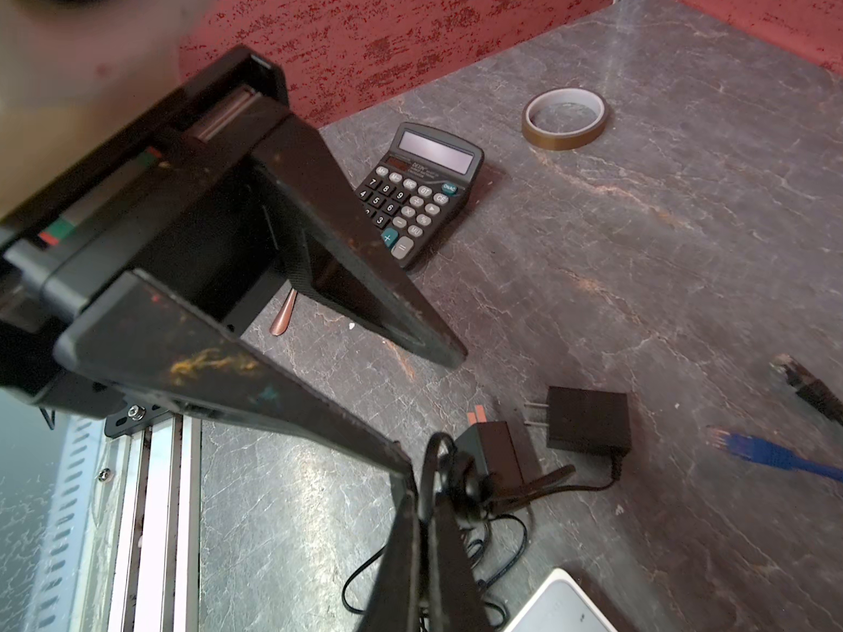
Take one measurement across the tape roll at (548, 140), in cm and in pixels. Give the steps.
Actual size ~ 8.9 cm
Edge pixels: (522, 120), (606, 117)
Size in pixels = sqrt((606 - 522)**2 + (120 - 117)**2) = 84 px
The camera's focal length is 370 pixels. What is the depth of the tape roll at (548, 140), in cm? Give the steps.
Distance = focal length * actual size / size in pixels = 370 * 8.9 / 84 = 39.2 cm
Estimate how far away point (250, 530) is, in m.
0.271
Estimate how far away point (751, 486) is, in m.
0.224
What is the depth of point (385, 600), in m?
0.063
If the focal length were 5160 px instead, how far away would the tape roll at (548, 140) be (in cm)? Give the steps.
Distance = focal length * actual size / size in pixels = 5160 * 8.9 / 84 = 546.7 cm
